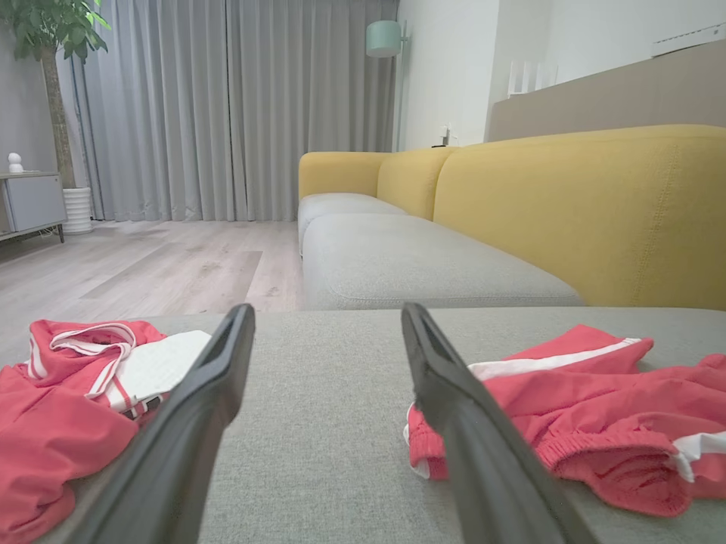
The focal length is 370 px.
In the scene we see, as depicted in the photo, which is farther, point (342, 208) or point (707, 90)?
point (342, 208)

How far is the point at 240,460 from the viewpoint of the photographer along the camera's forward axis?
0.25 meters

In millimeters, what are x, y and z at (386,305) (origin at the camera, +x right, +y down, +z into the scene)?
(44, 66, 729)

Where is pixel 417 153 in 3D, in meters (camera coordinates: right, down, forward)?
(0.312, -0.688, 2.202)

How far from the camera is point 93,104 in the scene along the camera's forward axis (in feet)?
10.68

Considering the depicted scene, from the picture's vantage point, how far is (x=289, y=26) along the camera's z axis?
3.44 m

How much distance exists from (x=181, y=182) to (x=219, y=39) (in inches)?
53.71

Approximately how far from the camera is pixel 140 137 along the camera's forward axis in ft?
11.16

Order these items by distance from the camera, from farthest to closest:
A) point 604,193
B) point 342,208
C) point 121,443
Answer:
point 342,208 → point 604,193 → point 121,443

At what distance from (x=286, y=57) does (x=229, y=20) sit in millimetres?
592

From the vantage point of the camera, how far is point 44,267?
192.3 cm

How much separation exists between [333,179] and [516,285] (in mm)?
2375

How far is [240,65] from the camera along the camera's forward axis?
3431mm

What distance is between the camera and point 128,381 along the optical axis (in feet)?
0.90

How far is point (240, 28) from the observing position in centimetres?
335.6

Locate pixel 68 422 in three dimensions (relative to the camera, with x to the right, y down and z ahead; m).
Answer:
(-0.191, 0.098, 0.214)

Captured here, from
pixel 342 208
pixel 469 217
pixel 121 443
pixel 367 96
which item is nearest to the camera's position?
pixel 121 443

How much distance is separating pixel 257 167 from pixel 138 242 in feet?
4.87

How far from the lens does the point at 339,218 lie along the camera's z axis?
5.234 ft

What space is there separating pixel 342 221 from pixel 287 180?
2483 millimetres

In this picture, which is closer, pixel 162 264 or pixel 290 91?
pixel 162 264

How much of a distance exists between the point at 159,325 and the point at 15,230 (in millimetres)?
2439

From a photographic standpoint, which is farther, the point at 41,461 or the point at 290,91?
the point at 290,91
